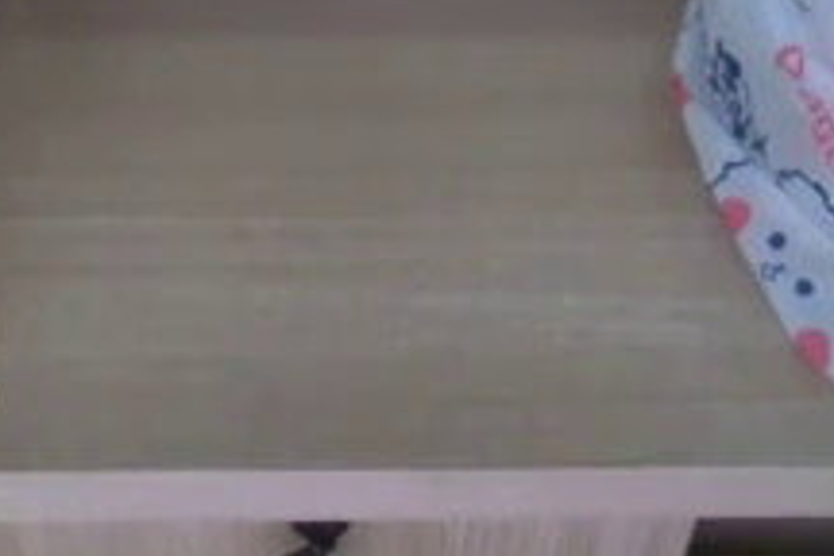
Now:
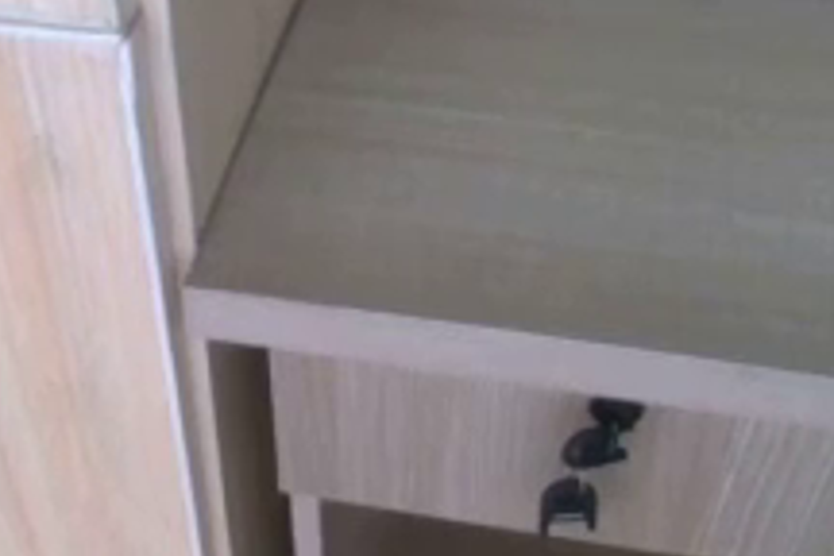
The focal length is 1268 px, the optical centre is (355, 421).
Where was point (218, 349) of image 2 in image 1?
out of view
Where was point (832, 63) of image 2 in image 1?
[507, 110]
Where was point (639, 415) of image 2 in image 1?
[343, 532]
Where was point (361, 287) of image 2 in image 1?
[15, 445]
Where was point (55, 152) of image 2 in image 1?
out of view
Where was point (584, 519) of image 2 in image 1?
out of view
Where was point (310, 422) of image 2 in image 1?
out of view
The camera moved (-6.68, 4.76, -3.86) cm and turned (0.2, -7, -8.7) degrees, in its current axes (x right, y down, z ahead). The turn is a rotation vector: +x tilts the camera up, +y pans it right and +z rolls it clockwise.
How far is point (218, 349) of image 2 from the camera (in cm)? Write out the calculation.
Match in image 1: out of view, so can't triangulate
Depth ≈ 54.8 cm
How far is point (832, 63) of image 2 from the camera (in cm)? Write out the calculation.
Match in image 1: (507, 110)
Lens distortion: small
Without the rotation = (507, 110) rotated by (-0.2, 7, 8.7) degrees = (713, 146)
Parallax in x = 713 − 832 = -119 px
Pixels from centre = 713 − 355 = 358 px
Depth = (focal length × move right − pixels from centre × move ahead) ÷ parallax = (1268 × (-6.68) − 358 × (-3.86)) ÷ (-119) = (-8470.24 − (-1381.88)) ÷ (-119) = -7088.36 ÷ (-119) = 59.6 cm
